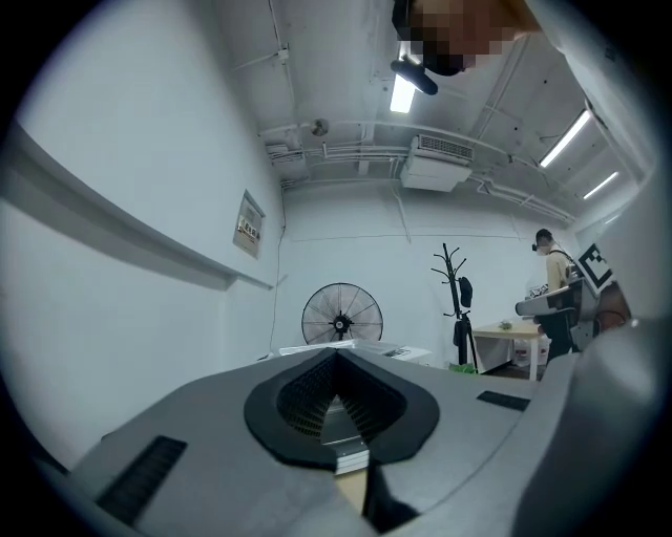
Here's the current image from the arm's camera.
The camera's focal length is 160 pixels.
Prompt: Can you tell how far the standing fan is from the camera in metres? Just the number.
Response: 1.51

